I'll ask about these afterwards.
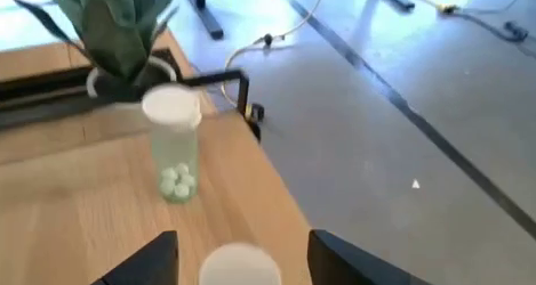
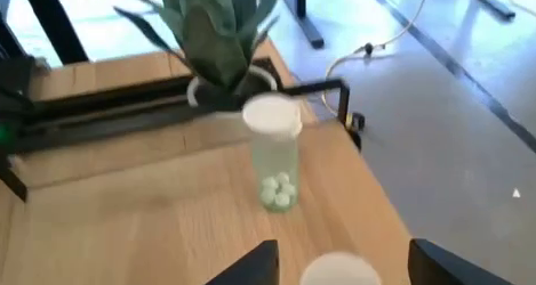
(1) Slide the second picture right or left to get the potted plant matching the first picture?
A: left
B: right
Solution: A
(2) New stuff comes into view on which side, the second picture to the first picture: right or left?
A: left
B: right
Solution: B
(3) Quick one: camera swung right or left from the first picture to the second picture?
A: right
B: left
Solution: B
